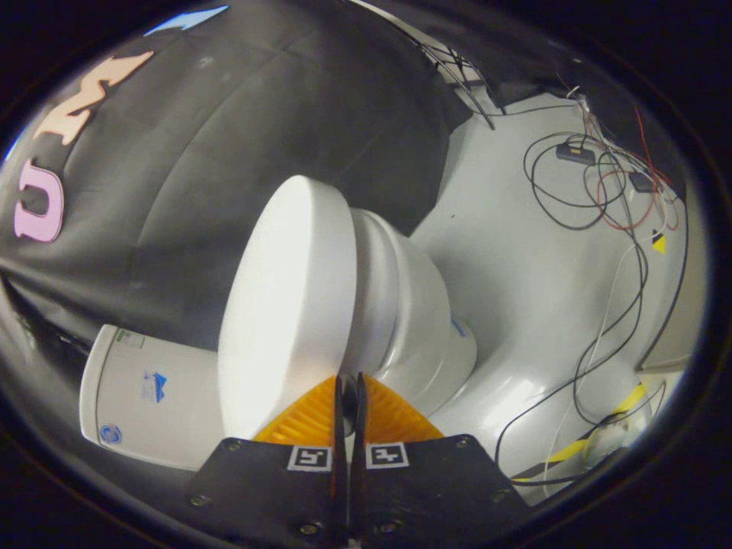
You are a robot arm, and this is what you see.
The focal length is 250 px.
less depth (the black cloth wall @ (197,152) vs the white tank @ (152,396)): white tank
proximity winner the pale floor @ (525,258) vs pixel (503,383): pixel (503,383)
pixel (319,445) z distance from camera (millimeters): 71
